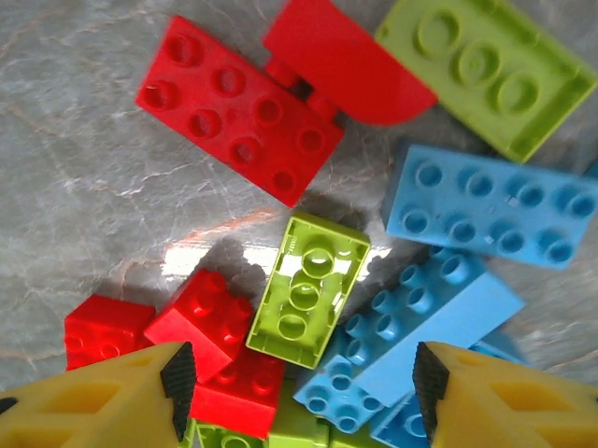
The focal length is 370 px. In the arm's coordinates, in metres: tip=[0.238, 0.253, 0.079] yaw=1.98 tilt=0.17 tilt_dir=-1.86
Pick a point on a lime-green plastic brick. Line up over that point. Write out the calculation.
Lime-green plastic brick: pixel (322, 254)
Spot straight below the gripper: (321, 267)
Gap right in the picture ≈ 0.001 m
Gap up in the picture ≈ 0.004 m
Picture right, in the arm's axes = (cos(yaw), sin(yaw)) = (cos(1.98), sin(1.98)) = (-0.398, 0.917)
Picture up, in the arm's axes = (-sin(yaw), cos(yaw)) = (-0.917, -0.398)
Move = gap right * picture right + gap up * picture up = 0.001 * (-0.398, 0.917) + 0.004 * (-0.917, -0.398) = (-0.004, -0.001) m
New position = tip + move = (0.238, 0.253) + (-0.004, -0.001) = (0.234, 0.252) m
Length of the move = sqrt((-0.004)^2 + (-0.001)^2) = 0.004 m
Lined up already (within 0.02 m)? 0.004 < 0.02, so yes
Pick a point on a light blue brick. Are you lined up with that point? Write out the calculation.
Light blue brick: pixel (447, 301)
Spot straight below the gripper: (321, 267)
Gap right in the picture ≈ 0.044 m
Gap up in the picture ≈ -0.002 m
Picture right, in the arm's axes = (cos(yaw), sin(yaw)) = (cos(1.98), sin(1.98)) = (-0.398, 0.917)
Picture up, in the arm's axes = (-sin(yaw), cos(yaw)) = (-0.917, -0.398)
Move = gap right * picture right + gap up * picture up = 0.044 * (-0.398, 0.917) + (-0.002) * (-0.917, -0.398) = (-0.016, 0.041) m
New position = tip + move = (0.238, 0.253) + (-0.016, 0.041) = (0.222, 0.294) m
Length of the move = sqrt((-0.016)^2 + 0.041^2) = 0.044 m
Lined up (within 0.02 m)? 0.044 >= 0.02, so no
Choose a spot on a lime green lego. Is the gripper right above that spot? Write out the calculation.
Lime green lego: pixel (507, 79)
Spot straight below the gripper: (321, 267)
Gap right in the picture ≈ 0.058 m
Gap up in the picture ≈ 0.069 m
Picture right, in the arm's axes = (cos(yaw), sin(yaw)) = (cos(1.98), sin(1.98)) = (-0.398, 0.917)
Picture up, in the arm's axes = (-sin(yaw), cos(yaw)) = (-0.917, -0.398)
Move = gap right * picture right + gap up * picture up = 0.058 * (-0.398, 0.917) + 0.069 * (-0.917, -0.398) = (-0.086, 0.026) m
New position = tip + move = (0.238, 0.253) + (-0.086, 0.026) = (0.152, 0.279) m
Length of the move = sqrt((-0.086)^2 + 0.026^2) = 0.090 m
Lined up (within 0.02 m)? 0.090 >= 0.02, so no
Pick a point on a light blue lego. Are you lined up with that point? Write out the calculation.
Light blue lego: pixel (524, 214)
Spot straight below the gripper: (321, 267)
Gap right in the picture ≈ 0.068 m
Gap up in the picture ≈ 0.026 m
Picture right, in the arm's axes = (cos(yaw), sin(yaw)) = (cos(1.98), sin(1.98)) = (-0.398, 0.917)
Picture up, in the arm's axes = (-sin(yaw), cos(yaw)) = (-0.917, -0.398)
Move = gap right * picture right + gap up * picture up = 0.068 * (-0.398, 0.917) + 0.026 * (-0.917, -0.398) = (-0.051, 0.052) m
New position = tip + move = (0.238, 0.253) + (-0.051, 0.052) = (0.187, 0.305) m
Length of the move = sqrt((-0.051)^2 + 0.052^2) = 0.073 m
Lined up (within 0.02 m)? 0.073 >= 0.02, so no
